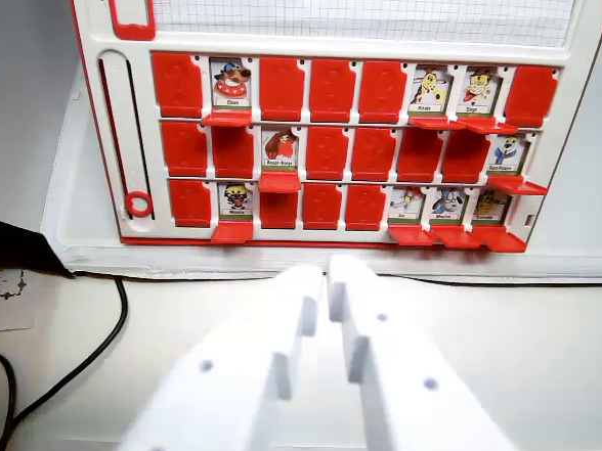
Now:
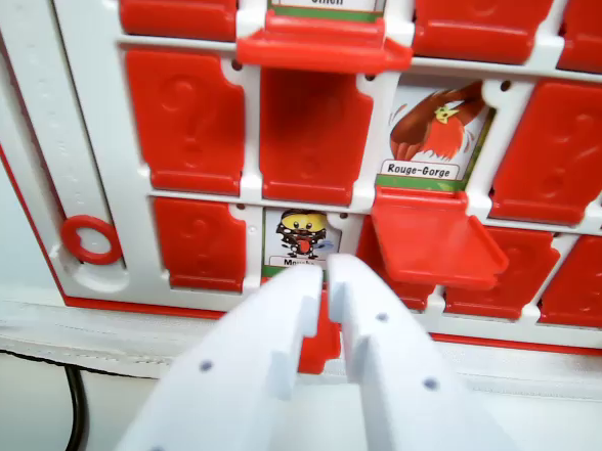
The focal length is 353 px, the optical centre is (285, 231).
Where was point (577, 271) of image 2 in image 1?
[352, 201]
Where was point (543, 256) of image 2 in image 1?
[334, 194]
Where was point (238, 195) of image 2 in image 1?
[205, 176]
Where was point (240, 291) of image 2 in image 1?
[208, 226]
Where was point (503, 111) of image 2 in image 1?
[300, 138]
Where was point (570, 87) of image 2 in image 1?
[318, 127]
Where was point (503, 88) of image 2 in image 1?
[298, 129]
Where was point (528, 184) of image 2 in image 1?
[317, 164]
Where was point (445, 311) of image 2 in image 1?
[304, 227]
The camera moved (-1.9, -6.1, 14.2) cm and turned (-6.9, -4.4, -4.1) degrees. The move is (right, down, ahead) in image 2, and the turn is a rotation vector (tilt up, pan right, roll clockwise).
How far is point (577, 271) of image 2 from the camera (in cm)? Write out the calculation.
In image 1: (352, 201)
Lens distortion: small
With the camera's turn undone = (352, 201) rotated by (6.9, 4.4, 4.1) degrees = (386, 163)
Parallax in x = 386 − 577 = -191 px
Pixels from centre = 386 − 285 = 101 px
Depth = (focal length × move right − pixels from centre × move ahead) / parallax = (353 × (-1.9) − 101 × 14.2) / (-191) = (-670.7 − 1434.2) / (-191) = -2104.9 / (-191) = 11.0 cm
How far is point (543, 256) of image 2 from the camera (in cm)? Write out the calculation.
In image 1: (334, 194)
Lens distortion: small
With the camera's turn undone = (334, 194) rotated by (6.9, 4.4, 4.1) degrees = (367, 154)
Parallax in x = 367 − 543 = -176 px
Pixels from centre = 367 − 285 = 82 px
Depth = (focal length × move right − pixels from centre × move ahead) / parallax = (353 × (-1.9) − 82 × 14.2) / (-176) = (-670.7 − 1164.4) / (-176) = -1835.1 / (-176) = 10.4 cm
